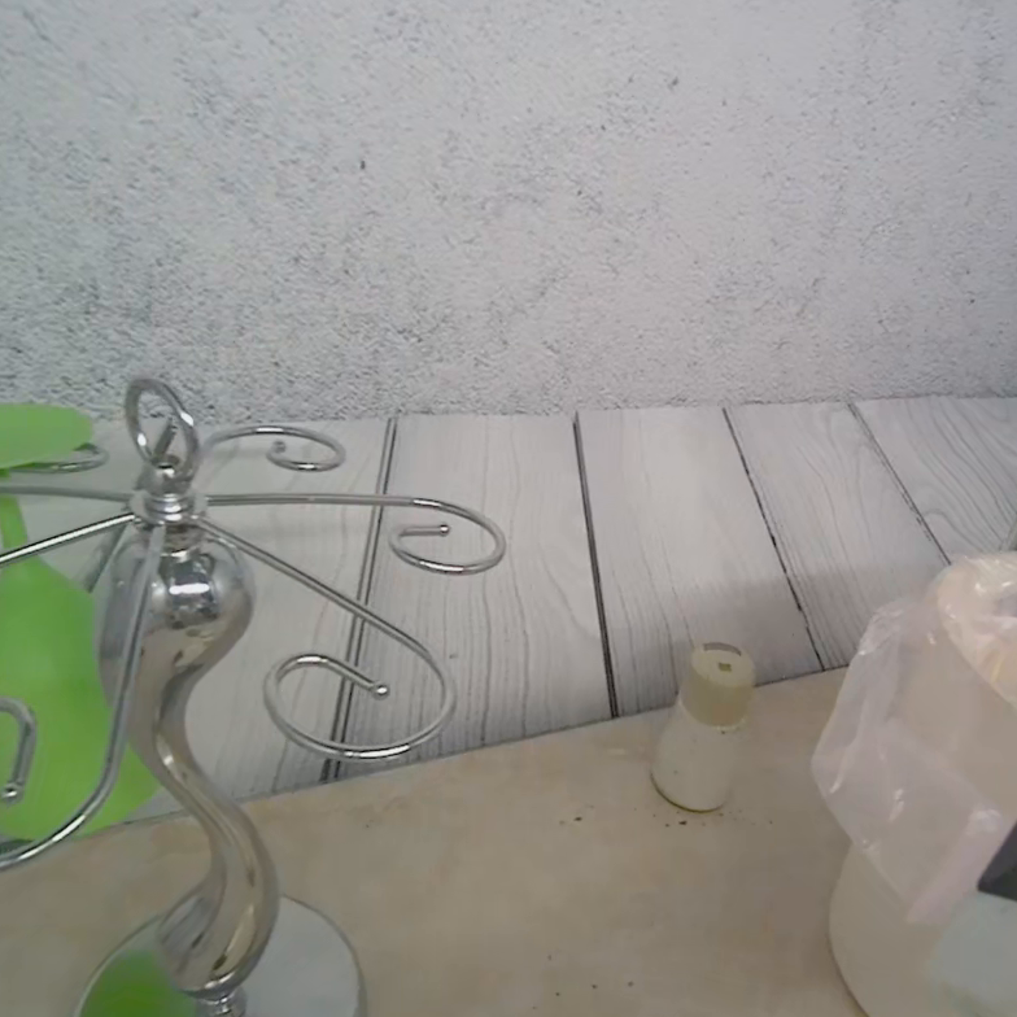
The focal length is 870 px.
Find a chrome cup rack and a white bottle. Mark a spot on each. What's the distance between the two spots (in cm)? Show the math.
Chrome cup rack: at (187, 632), depth ≈ 30.8 cm
White bottle: at (712, 729), depth ≈ 60.6 cm
Offset across the image ≈ 23.9 cm
Depth offset = 60.6 - 30.8 = 29.8 cm
Straight-line distance = sqrt(offset across the image^2 + depth offset^2) = sqrt(23.9^2 + 29.8^2) = 38.2 cm
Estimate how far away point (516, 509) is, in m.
0.585
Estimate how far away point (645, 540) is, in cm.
65.2
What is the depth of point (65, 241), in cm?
39.5
